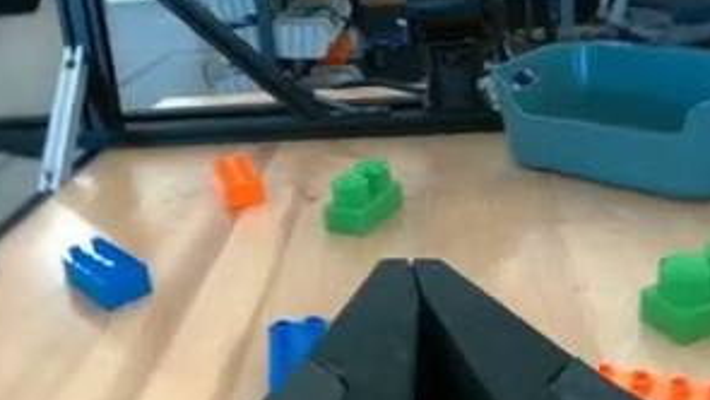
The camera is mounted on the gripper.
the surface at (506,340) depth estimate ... 79 mm
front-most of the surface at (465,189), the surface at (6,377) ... The surface at (6,377)
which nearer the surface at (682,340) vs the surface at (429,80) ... The surface at (682,340)
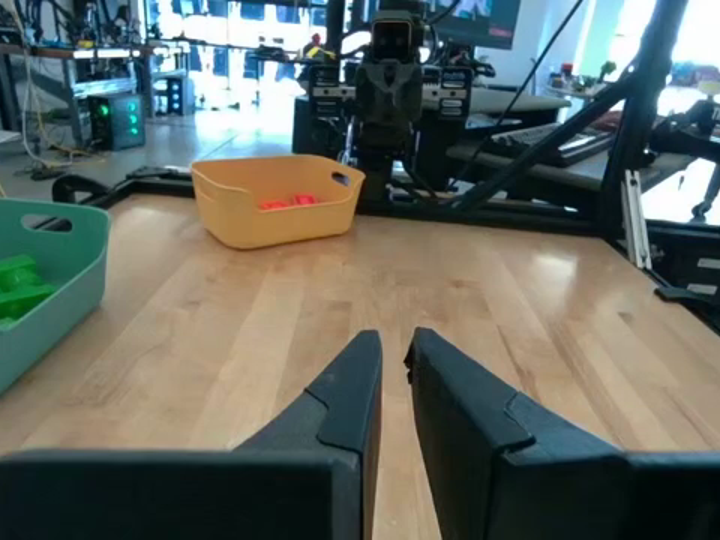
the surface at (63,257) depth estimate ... 435 mm
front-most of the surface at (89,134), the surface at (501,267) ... The surface at (501,267)
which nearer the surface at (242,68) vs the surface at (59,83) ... The surface at (59,83)
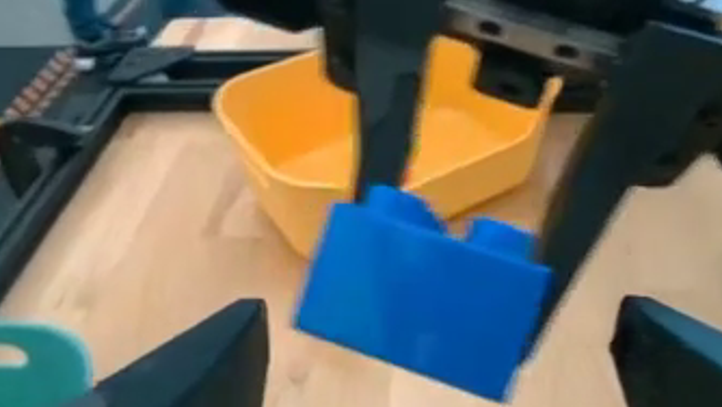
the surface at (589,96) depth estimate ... 558 mm
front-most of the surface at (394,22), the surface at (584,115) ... The surface at (394,22)
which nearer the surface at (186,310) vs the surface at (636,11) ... The surface at (636,11)
